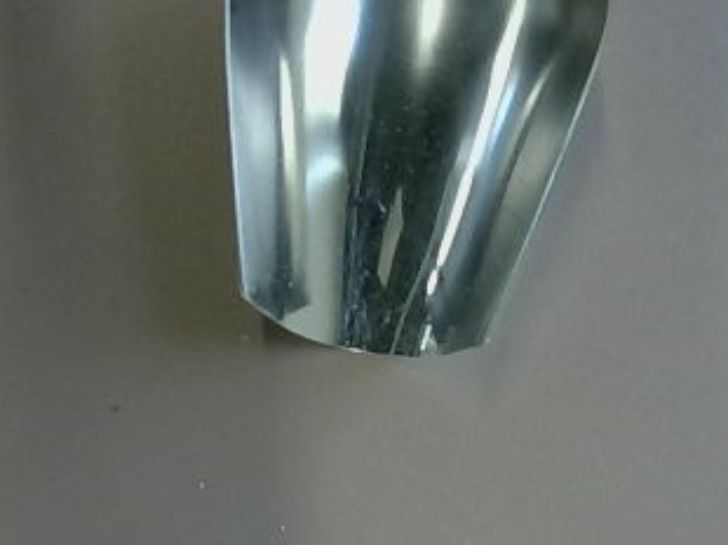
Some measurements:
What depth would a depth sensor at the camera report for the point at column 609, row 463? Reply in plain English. The point at column 609, row 463 sits 0.308 m from the camera.
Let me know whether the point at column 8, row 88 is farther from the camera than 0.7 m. No
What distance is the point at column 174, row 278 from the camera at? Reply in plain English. The estimated depth of the point at column 174, row 278 from the camera is 0.317 m.
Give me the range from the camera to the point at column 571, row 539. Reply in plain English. Measured from the camera, the point at column 571, row 539 is 0.309 m away.
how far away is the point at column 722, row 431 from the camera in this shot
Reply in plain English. From where the picture was taken, the point at column 722, row 431 is about 0.305 m away.
